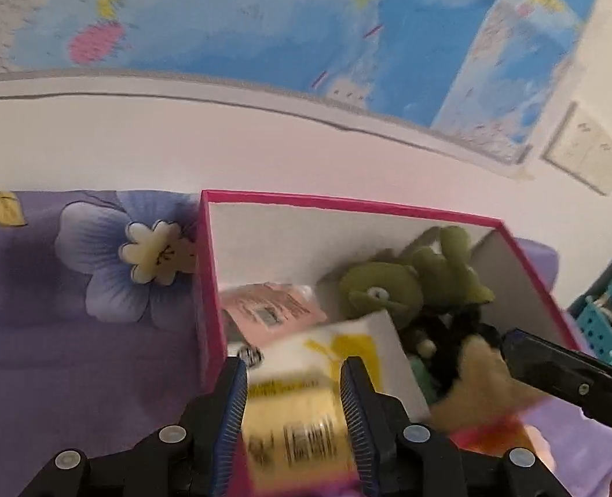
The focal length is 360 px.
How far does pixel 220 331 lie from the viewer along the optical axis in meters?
0.15

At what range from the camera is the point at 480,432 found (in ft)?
0.62

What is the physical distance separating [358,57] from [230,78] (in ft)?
0.30

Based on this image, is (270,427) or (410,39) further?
(410,39)

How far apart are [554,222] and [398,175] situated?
12.46 inches

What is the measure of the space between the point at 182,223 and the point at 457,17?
0.881 ft

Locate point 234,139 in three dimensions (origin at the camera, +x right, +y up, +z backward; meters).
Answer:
(-0.051, 0.081, -0.251)

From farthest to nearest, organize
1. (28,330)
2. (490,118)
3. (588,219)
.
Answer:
(588,219) > (490,118) > (28,330)

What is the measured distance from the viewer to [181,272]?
0.28 m

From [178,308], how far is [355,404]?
0.674ft

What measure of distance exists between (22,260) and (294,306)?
21.3cm

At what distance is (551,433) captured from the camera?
27.5cm

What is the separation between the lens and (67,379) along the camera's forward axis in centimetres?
18.2

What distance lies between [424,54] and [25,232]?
32.9cm

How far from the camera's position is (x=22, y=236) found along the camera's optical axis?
20.4 cm

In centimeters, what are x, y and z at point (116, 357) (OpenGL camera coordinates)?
(-12.7, -7.1, -20.7)

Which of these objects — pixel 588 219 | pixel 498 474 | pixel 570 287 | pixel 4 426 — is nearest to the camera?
pixel 498 474

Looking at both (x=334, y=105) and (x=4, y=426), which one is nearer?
(x=4, y=426)

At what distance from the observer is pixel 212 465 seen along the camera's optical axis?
2.62 inches

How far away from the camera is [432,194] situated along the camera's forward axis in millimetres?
343

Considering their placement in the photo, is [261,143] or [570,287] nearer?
[261,143]

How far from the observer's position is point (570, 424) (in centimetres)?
28.9

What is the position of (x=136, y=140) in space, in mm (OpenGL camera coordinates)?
(-119, 79, -227)
